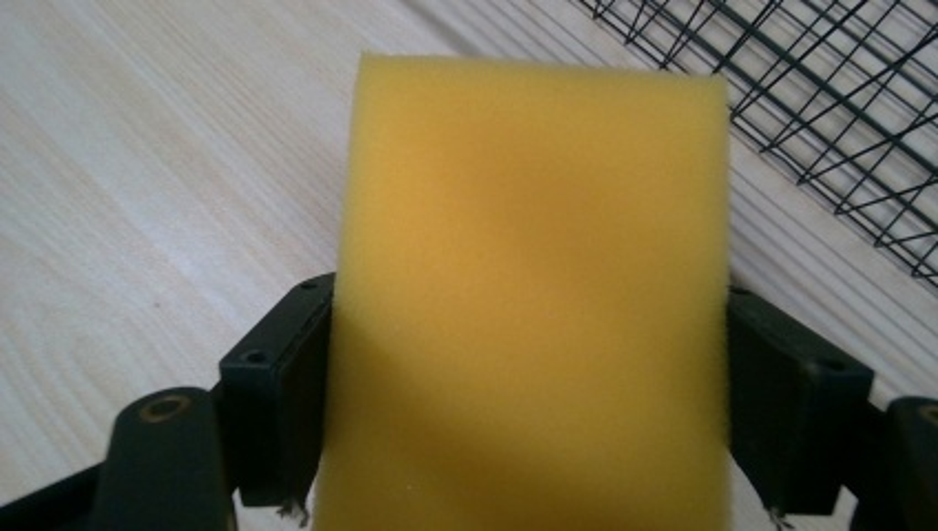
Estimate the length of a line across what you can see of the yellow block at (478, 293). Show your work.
Actual size ≈ 6.6 cm
Edges: (337, 293), (724, 293)
Apparent size = 724 - 337 = 387 px
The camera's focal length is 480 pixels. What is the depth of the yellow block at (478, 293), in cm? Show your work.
Distance = focal length * actual size / apparent size = 480 * 6.6 / 387 = 8.2 cm
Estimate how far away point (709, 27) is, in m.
0.15
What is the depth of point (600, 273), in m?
0.08
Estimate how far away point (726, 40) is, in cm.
14.8
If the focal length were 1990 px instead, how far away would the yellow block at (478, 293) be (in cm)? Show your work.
Distance = focal length * actual size / apparent size = 1990 * 6.6 / 387 = 33.9 cm
